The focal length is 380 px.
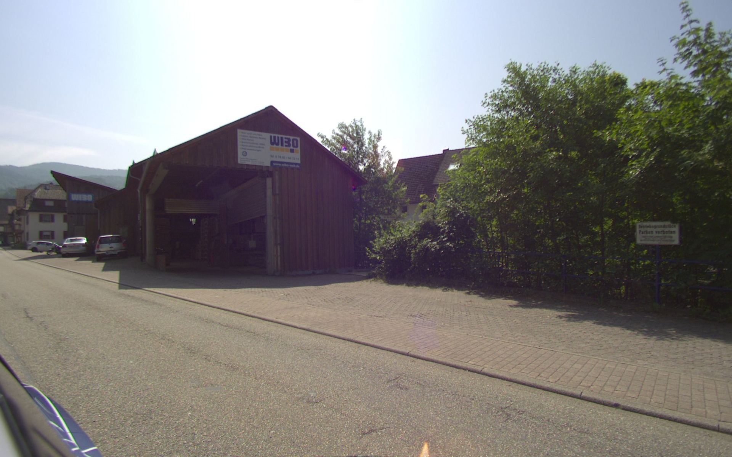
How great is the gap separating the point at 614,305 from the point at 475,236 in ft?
17.3

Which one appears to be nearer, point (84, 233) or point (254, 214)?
point (254, 214)

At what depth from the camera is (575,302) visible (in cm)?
919

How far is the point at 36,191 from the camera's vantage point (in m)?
70.6

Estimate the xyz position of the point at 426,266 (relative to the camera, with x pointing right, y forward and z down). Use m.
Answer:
(2.36, 13.55, 1.35)

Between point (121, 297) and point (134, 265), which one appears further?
point (134, 265)

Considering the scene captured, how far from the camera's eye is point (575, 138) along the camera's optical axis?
9.73 metres

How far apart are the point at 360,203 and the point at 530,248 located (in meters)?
9.70

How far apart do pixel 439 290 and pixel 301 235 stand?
8.31 m

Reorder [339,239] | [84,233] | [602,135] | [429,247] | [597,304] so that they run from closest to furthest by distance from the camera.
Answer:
[597,304]
[602,135]
[429,247]
[339,239]
[84,233]

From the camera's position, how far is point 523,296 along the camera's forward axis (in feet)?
34.2

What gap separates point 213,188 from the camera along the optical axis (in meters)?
22.3

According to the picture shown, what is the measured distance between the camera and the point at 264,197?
1850 cm

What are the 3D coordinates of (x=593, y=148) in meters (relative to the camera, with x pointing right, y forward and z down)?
(6.03, 9.83, -1.97)

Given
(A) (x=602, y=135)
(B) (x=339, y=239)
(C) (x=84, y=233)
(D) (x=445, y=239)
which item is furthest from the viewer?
(C) (x=84, y=233)

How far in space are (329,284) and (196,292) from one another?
4.85 metres

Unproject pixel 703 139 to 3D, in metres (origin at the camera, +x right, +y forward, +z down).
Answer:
(7.34, 8.14, -1.83)

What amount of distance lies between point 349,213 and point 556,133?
12096 millimetres

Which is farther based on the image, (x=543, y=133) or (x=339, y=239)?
(x=339, y=239)

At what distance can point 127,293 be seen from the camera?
10412 mm

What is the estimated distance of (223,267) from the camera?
2507 centimetres

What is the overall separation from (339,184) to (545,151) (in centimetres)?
1165

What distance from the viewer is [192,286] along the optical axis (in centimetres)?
1218
